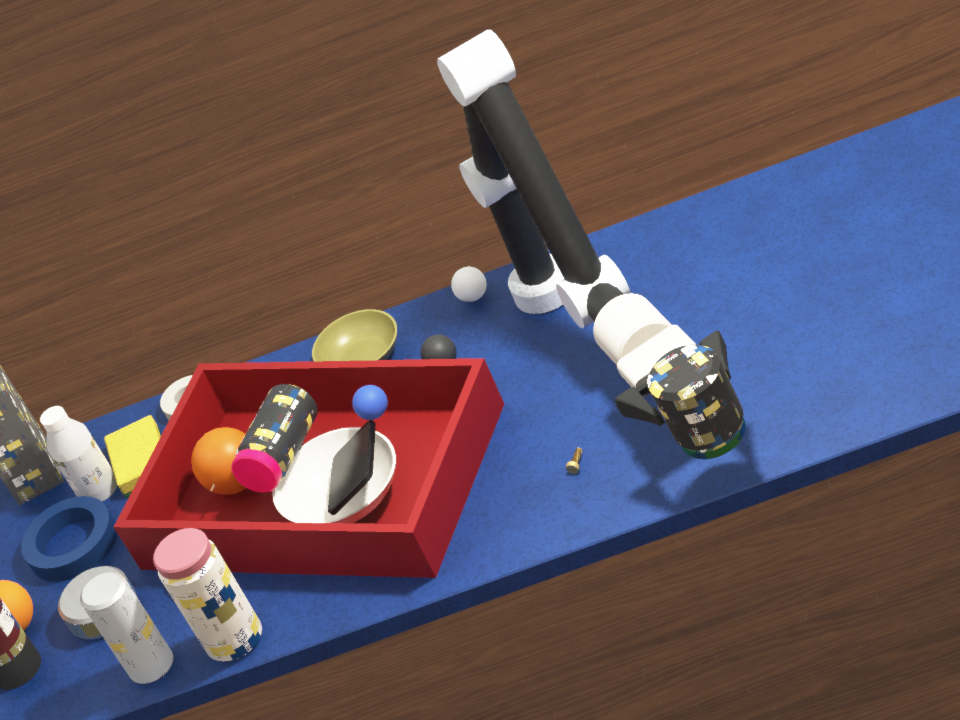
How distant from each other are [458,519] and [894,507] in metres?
1.040

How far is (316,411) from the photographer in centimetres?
265.1

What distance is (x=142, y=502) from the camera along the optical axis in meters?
2.633

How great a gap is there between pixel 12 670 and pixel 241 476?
0.331 m

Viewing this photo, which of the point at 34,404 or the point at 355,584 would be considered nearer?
the point at 355,584

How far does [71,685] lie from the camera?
254.7 cm

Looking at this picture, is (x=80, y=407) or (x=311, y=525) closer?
(x=311, y=525)

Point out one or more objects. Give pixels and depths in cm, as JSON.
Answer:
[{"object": "jar", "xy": [697, 401], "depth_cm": 231.7}, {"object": "bowl", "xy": [357, 337], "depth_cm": 281.5}]

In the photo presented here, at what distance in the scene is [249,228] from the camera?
4.400 metres

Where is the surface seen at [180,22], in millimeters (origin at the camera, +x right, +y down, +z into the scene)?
(-658, -741, 5049)

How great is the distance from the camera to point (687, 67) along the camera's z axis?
4.317 meters

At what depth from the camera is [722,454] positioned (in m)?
2.373

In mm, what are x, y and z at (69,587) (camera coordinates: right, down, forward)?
(-466, 258, 2611)

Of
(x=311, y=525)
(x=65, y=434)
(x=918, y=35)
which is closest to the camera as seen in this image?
(x=311, y=525)

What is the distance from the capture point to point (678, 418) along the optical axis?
233.7 cm

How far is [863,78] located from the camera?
411.9 centimetres

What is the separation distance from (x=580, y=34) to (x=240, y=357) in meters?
0.973

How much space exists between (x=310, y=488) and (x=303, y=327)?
1.508 meters
